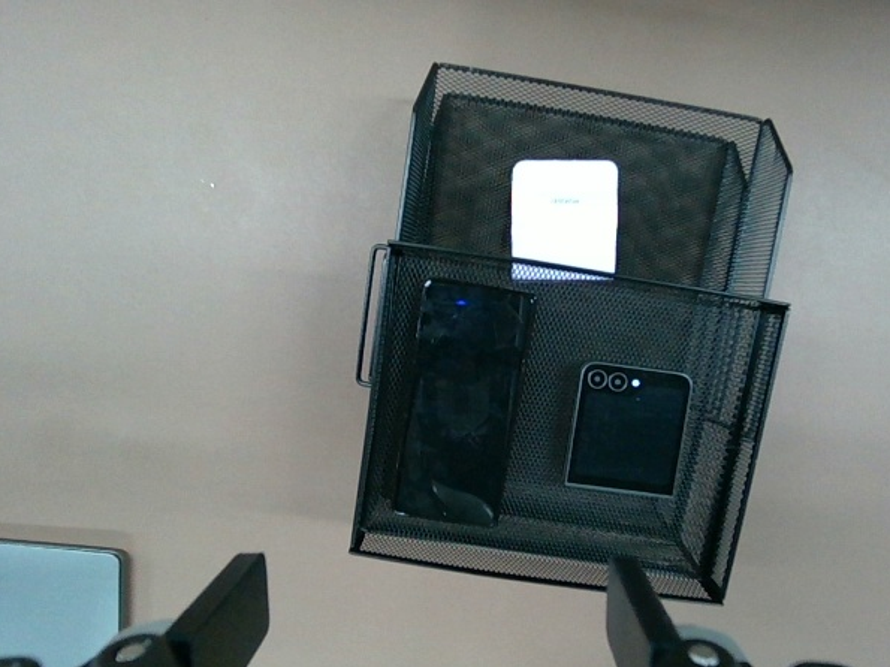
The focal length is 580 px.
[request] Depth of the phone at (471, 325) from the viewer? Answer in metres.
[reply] I'd estimate 0.371 m.
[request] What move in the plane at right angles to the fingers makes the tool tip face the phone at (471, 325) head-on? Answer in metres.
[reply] It needs 0.007 m right and 0.058 m up.
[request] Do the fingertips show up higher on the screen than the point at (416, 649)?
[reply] Yes.
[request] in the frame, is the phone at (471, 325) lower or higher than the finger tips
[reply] In the frame, the phone at (471, 325) appears higher than the finger tips.
